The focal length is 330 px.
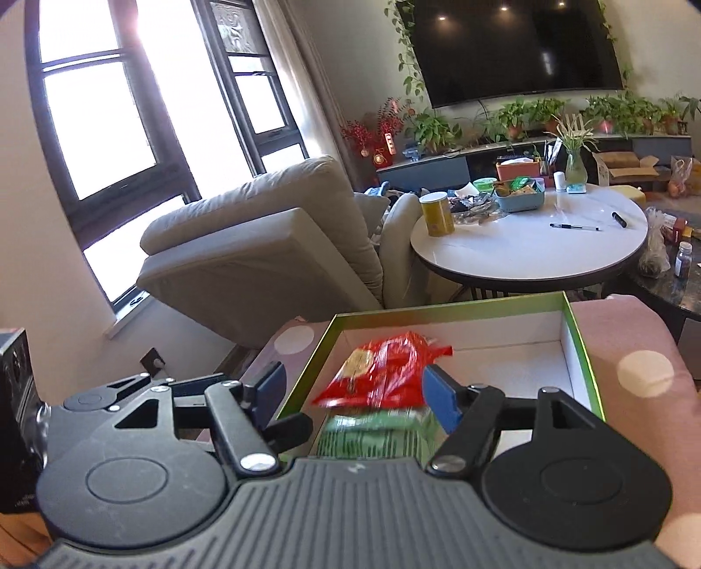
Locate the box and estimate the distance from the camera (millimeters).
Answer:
(438, 309), 347 millimeters

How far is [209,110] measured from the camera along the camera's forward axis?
4.920 ft

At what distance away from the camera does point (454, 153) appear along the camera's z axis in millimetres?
2061

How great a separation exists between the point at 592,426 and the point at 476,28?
2579 millimetres

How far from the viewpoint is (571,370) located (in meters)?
0.267

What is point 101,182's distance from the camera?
941mm

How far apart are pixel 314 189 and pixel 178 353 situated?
917mm

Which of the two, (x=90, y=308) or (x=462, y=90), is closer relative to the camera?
(x=90, y=308)

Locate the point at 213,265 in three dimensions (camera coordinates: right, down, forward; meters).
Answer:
(-0.277, -0.051, 0.602)

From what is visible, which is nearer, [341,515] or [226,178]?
[341,515]

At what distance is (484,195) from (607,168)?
4.223 feet

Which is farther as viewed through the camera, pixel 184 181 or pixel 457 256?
pixel 184 181

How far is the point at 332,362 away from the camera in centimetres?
37.2

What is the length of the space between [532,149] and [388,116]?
105.4 centimetres

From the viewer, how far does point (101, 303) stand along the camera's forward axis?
84.8 cm

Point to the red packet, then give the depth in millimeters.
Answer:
(386, 372), 303 millimeters

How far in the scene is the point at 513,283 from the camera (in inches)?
24.80

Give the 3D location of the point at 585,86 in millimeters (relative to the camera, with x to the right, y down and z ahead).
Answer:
(1690, -1493, 1556)

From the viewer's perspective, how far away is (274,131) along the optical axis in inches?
77.87
